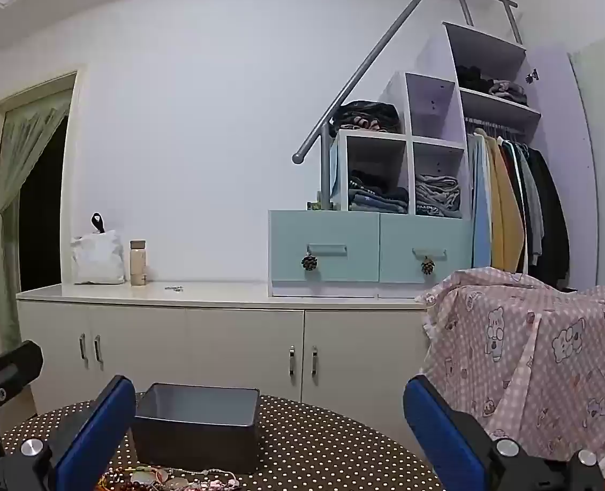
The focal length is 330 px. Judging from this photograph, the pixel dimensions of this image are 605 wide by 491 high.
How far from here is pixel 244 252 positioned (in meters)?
1.445

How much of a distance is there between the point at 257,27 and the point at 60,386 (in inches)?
75.27

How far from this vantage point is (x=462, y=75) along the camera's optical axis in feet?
3.927

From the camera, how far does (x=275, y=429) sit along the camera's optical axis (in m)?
0.399

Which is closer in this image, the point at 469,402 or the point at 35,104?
the point at 469,402

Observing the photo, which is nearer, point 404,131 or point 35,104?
point 404,131

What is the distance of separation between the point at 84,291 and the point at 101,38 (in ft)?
5.003

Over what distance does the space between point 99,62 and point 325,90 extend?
1283 millimetres

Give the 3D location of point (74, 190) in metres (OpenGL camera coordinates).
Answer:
(-1.166, 0.326, -1.419)

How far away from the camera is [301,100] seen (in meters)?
1.459

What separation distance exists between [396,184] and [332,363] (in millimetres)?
715

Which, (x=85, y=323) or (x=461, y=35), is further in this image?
(x=461, y=35)

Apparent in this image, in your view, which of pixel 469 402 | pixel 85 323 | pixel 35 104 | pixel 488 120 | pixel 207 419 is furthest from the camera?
pixel 35 104

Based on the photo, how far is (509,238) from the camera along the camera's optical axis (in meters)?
1.027

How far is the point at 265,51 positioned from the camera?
1.458m

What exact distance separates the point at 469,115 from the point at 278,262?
1.098 m

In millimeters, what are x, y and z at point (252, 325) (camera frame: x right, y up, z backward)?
(-153, -247, -992)

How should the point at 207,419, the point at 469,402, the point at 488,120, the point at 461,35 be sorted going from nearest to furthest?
the point at 207,419, the point at 469,402, the point at 461,35, the point at 488,120

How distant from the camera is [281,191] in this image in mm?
1450

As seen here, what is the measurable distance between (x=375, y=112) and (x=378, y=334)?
78.5 centimetres

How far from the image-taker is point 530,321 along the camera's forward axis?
1.942ft

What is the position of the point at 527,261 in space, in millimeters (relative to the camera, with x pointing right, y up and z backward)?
(852, -31, -1043)

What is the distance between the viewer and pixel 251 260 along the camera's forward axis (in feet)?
4.750
